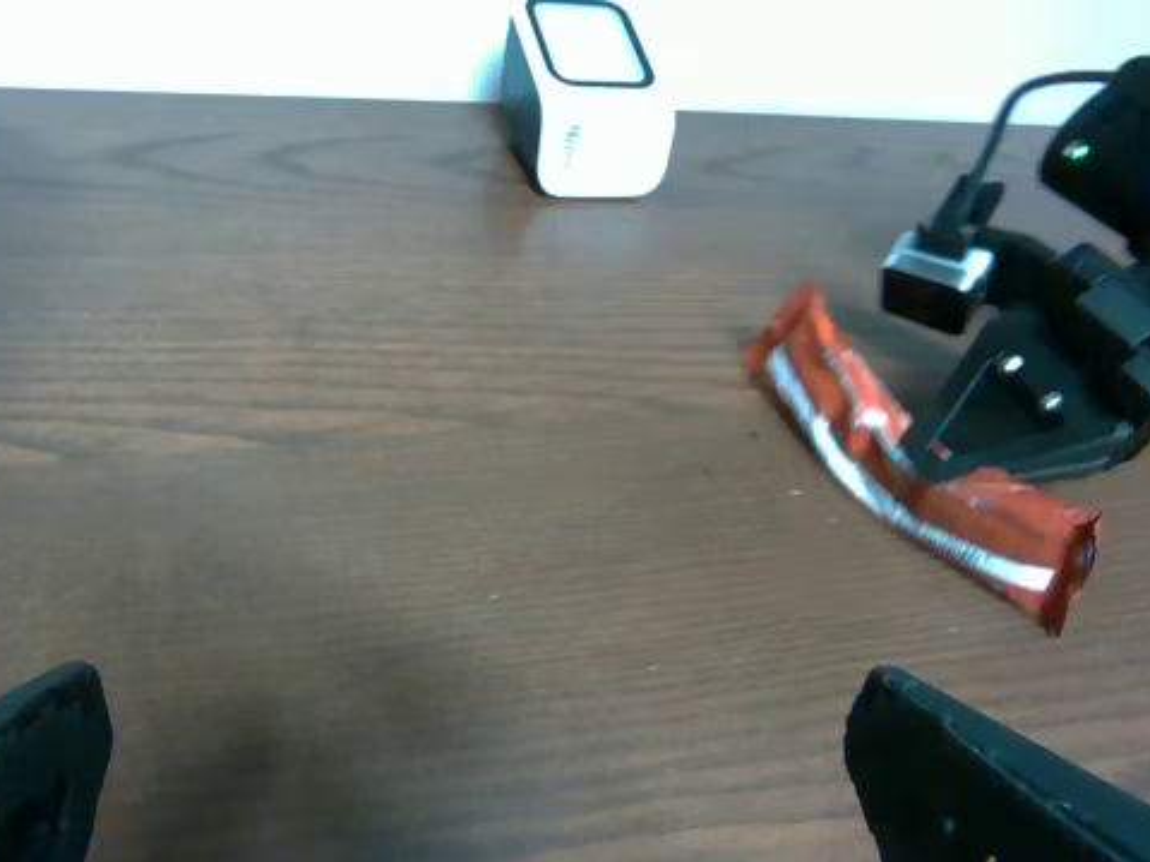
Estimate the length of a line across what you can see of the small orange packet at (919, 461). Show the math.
True span ~ 16.5 cm
Opposite edges: (762, 334), (1080, 590)
Span in the image = sqrt((1080 - 762)**2 + (590 - 334)**2) = 408 px
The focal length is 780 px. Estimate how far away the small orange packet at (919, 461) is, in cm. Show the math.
Distance = focal length * true span / span in the image = 780 * 16.5 / 408 = 31.5 cm
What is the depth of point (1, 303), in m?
0.348
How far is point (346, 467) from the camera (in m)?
0.306
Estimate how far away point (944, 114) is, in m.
0.707
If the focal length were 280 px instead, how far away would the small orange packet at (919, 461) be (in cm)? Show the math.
Distance = focal length * true span / span in the image = 280 * 16.5 / 408 = 11.3 cm
